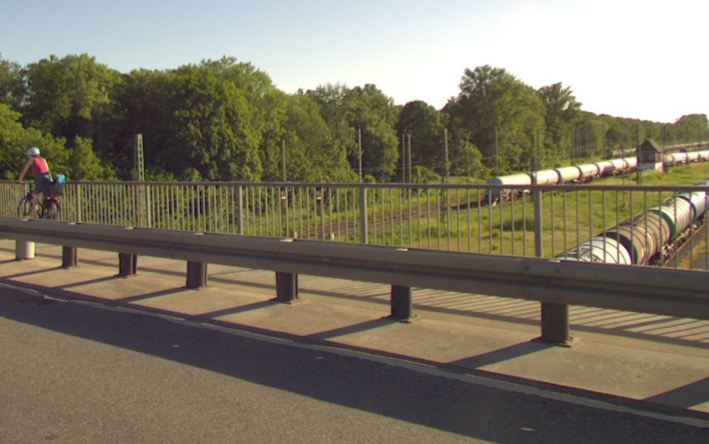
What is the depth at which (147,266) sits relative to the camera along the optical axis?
962cm

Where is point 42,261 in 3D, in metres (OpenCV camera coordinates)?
(-4.76, 0.60, 10.26)

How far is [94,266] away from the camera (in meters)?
9.83

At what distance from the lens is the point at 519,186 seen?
8.77m

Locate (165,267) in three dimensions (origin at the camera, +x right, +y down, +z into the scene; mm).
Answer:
(-2594, 614, 9410)

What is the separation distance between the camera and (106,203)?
13219 millimetres

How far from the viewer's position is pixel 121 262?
10112mm

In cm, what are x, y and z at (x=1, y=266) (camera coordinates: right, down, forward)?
(-534, 68, 1008)

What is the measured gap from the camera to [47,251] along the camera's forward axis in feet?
37.1

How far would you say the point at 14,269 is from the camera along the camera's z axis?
381 inches

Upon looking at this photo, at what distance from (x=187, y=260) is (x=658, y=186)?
5.02 meters

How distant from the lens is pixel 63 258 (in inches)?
371

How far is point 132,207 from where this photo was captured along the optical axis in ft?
42.2
